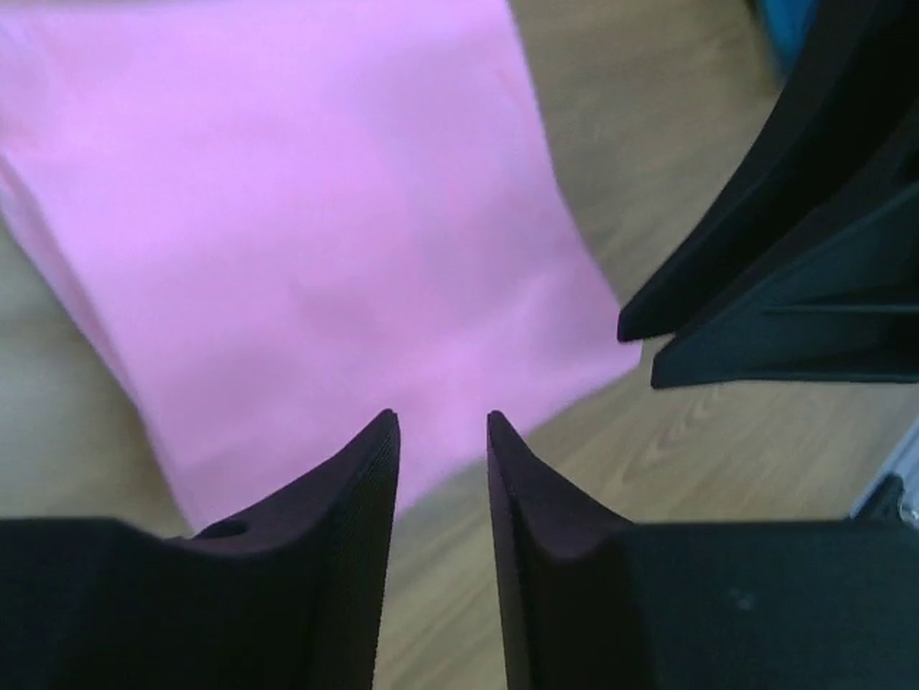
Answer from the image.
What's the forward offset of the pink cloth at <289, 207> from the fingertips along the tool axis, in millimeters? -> 97 mm
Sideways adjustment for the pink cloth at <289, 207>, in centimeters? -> 6.1 cm left
